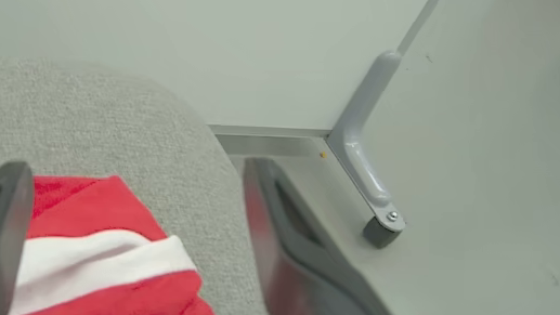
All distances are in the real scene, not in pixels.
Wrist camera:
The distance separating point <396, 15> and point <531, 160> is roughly 569mm.
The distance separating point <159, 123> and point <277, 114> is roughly 540mm.
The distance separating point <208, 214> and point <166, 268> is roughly 111mm.
